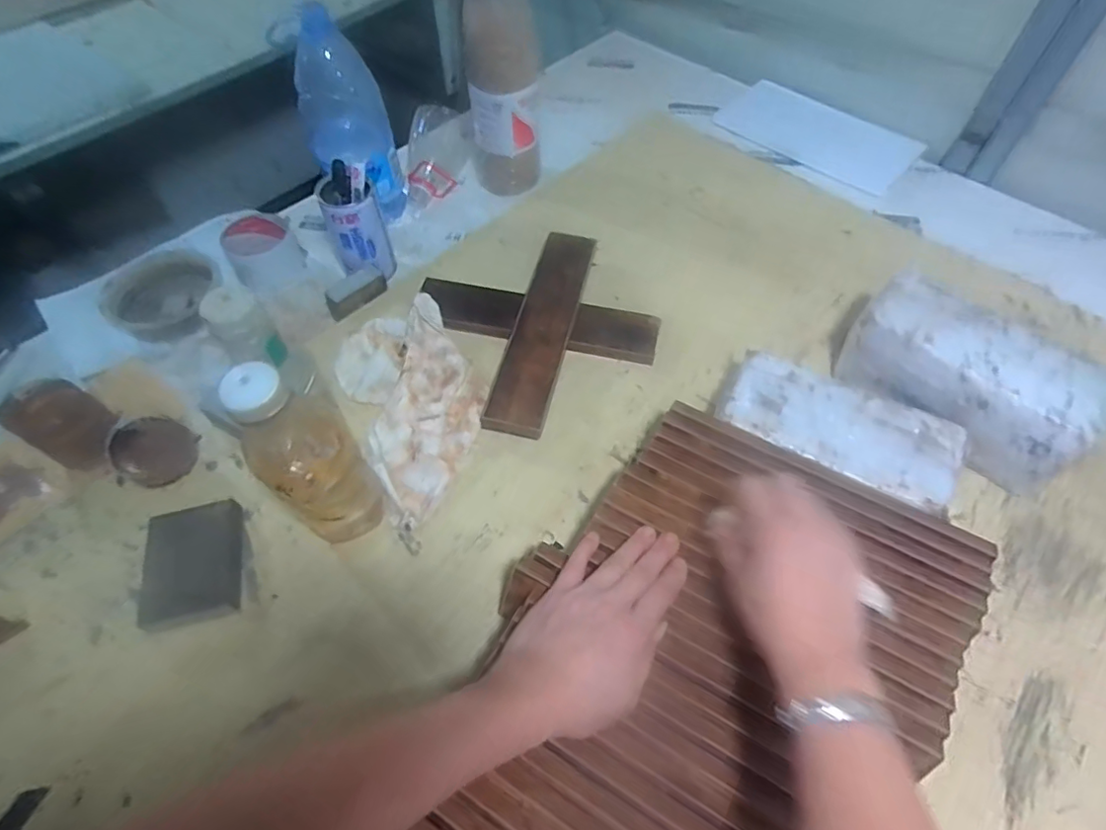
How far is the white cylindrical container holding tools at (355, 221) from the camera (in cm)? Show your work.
Endpoints: (326, 176), (390, 278)
Physical size ≈ 14.1 cm
Apparent size = √((390 - 326)² + (278 - 176)²) = 120 px
Focal length ≈ 570 px
Depth = focal length × physical size / apparent size = 570 × 14.1 / 120 = 67.0 cm
